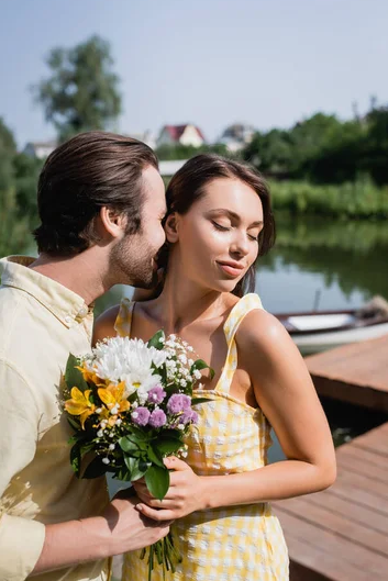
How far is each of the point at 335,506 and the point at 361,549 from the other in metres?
0.48

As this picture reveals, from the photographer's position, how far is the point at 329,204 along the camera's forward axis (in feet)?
108

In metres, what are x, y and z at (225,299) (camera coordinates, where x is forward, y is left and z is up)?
(1.81, -0.09, -0.03)

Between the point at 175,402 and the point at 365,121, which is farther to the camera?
the point at 365,121

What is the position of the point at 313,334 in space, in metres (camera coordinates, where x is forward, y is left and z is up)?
(10.27, -1.98, -0.73)

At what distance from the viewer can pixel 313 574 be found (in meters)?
3.10

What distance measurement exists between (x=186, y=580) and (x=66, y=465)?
504 mm

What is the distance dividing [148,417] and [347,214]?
107 feet

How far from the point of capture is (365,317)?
11.3 meters

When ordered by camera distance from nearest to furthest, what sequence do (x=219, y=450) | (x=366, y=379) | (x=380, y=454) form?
(x=219, y=450)
(x=380, y=454)
(x=366, y=379)

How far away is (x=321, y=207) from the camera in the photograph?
110ft

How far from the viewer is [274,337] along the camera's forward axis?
1.57 meters

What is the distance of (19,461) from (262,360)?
645 millimetres

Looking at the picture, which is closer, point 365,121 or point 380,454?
point 380,454

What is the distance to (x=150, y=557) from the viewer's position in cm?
154

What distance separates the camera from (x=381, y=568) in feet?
10.1

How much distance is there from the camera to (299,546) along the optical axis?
3.34m

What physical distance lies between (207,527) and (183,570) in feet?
0.44

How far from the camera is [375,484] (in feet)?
13.4

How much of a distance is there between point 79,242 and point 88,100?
4404 centimetres

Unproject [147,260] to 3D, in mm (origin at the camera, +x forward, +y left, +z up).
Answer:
(1643, 122, 79)

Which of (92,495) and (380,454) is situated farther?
(380,454)

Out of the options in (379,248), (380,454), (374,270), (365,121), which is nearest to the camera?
(380,454)
